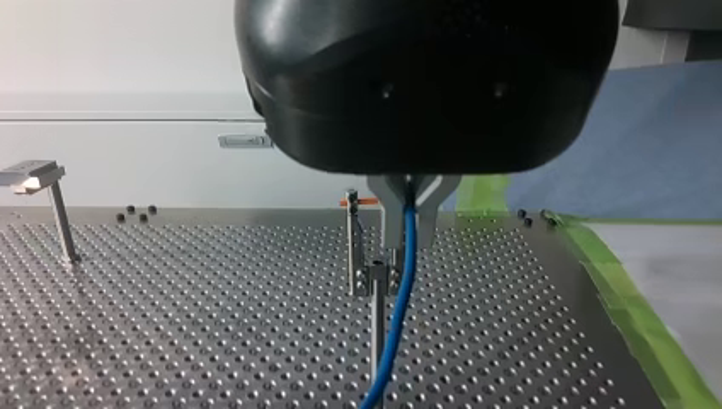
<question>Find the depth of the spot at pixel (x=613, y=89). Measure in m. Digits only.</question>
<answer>1.025</answer>
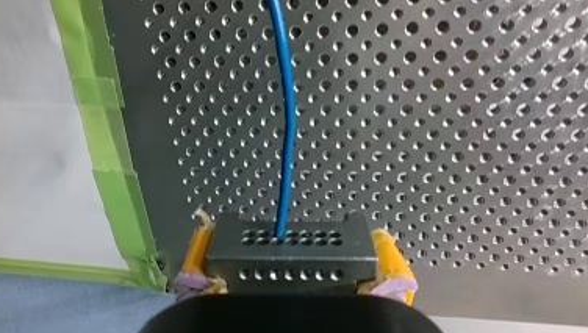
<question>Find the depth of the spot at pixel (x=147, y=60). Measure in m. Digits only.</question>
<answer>0.369</answer>
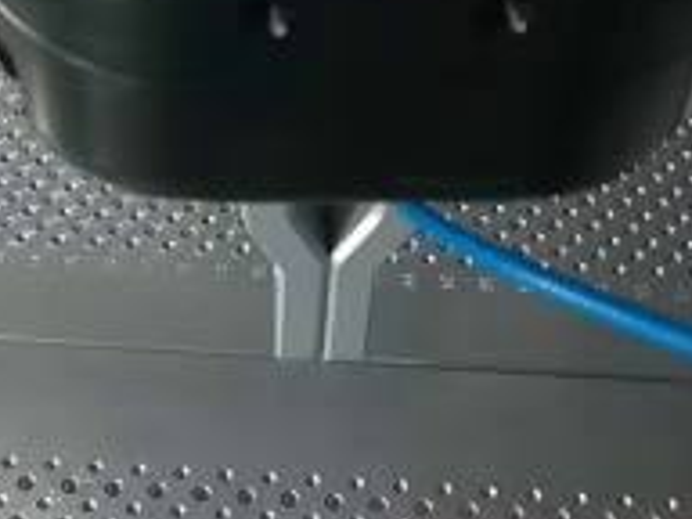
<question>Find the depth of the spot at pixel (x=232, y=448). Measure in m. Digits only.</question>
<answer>0.504</answer>
